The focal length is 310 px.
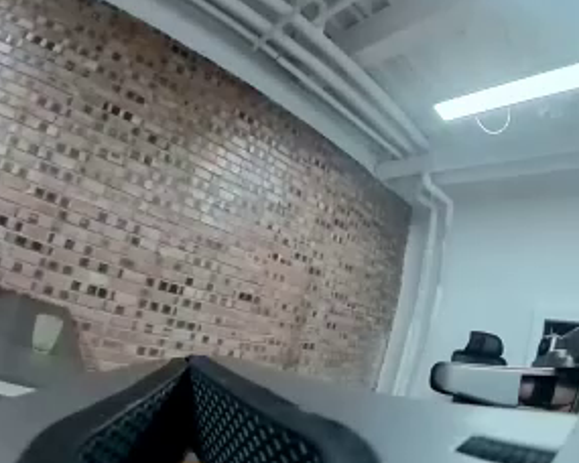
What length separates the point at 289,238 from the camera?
2186 millimetres

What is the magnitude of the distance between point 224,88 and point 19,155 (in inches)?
50.34

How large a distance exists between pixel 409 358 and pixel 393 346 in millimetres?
392

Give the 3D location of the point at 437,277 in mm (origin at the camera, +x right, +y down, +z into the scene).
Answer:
(1371, 426, 2882)

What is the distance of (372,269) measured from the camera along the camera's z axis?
2969 millimetres

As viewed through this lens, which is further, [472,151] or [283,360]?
[472,151]

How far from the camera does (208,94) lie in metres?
1.704

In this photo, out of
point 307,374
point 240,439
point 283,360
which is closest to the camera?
point 240,439

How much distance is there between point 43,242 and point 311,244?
69.92 inches

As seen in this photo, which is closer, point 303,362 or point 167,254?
point 167,254

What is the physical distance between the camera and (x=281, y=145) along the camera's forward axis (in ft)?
6.981

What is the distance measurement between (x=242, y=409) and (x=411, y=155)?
3059 millimetres

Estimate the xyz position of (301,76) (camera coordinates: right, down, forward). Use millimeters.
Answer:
(123, -1040, 1963)

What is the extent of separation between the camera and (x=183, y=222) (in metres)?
1.610

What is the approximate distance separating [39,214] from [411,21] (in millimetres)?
2301

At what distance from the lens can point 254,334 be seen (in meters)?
1.991

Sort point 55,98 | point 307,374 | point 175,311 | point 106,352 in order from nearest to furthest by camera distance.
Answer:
point 55,98
point 106,352
point 175,311
point 307,374

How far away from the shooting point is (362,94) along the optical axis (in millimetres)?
2196

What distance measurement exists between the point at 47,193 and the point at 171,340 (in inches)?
40.25

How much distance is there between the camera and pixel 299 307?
7.462 ft

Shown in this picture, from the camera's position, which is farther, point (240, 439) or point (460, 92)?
point (460, 92)

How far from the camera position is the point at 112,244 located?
4.373 ft

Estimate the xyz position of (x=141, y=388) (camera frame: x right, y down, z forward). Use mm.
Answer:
(-41, 48, 79)
